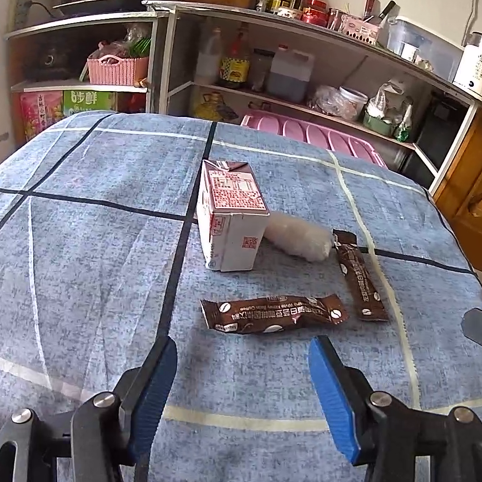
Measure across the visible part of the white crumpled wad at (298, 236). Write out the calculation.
True size ≈ 3.0 cm
Endpoints: (293, 255), (304, 219)
Size in the image = √((304 − 293)² + (255 − 219)²) = 38 px
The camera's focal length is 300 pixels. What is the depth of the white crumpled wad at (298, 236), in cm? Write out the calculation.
Distance = focal length × true size ÷ size in the image = 300 × 3.0 ÷ 38 = 23.7 cm
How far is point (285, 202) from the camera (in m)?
0.285
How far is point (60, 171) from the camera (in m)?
0.255
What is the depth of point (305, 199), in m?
0.298
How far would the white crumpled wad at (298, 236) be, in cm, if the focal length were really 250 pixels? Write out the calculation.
Distance = focal length × true size ÷ size in the image = 250 × 3.0 ÷ 38 = 19.7 cm
